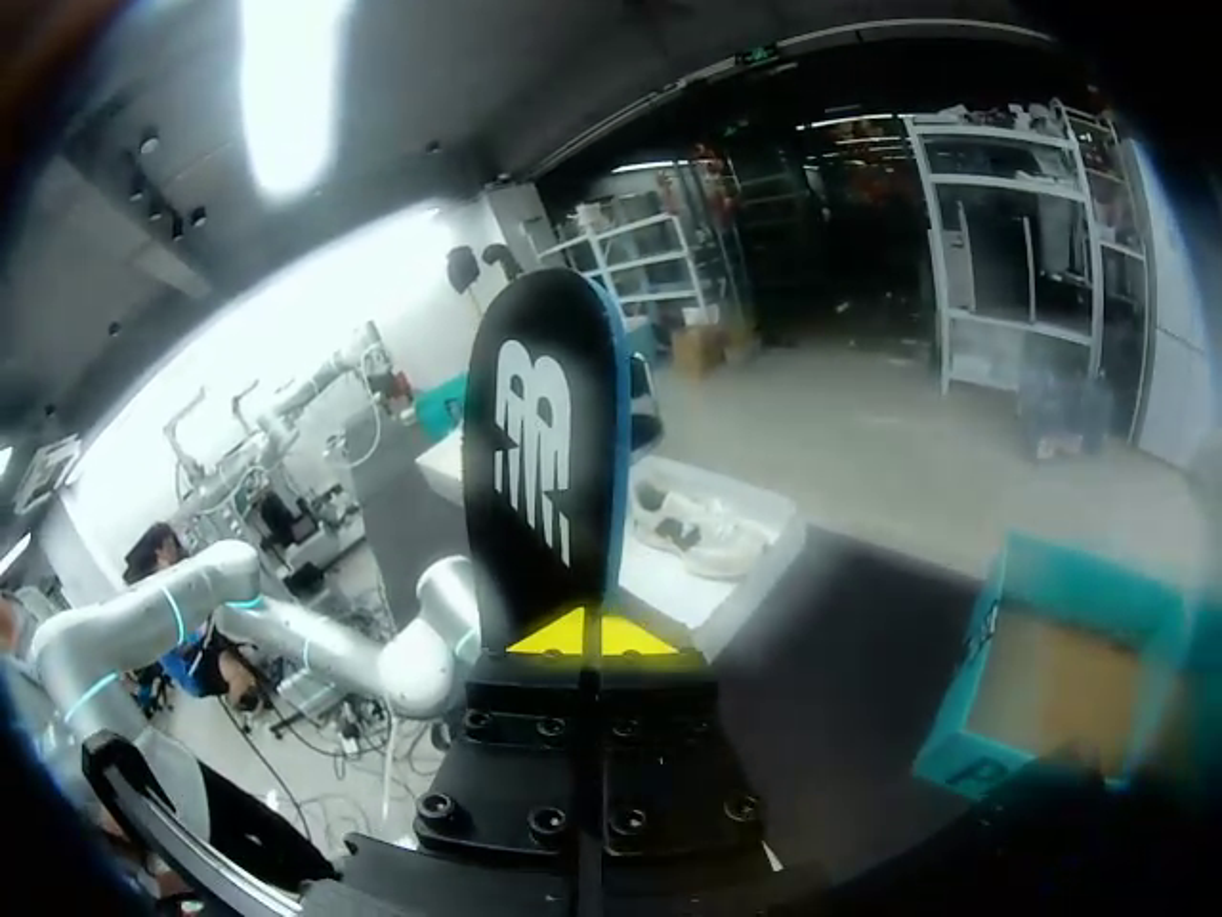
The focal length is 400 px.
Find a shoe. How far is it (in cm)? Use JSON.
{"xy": [718, 545], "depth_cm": 62.4}
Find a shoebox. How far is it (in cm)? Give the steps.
Position in the image: (697, 348)
Opposite edges: (697, 325), (697, 377)
Size in the image = 377 - 325 = 52 px
Real size ≈ 43.4 cm
Distance from the camera = focal length · real size / size in the image = 400 · 43.4 / 52 = 333.8 cm
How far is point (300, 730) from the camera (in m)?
1.33
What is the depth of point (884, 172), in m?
2.07
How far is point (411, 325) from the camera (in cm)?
386.1
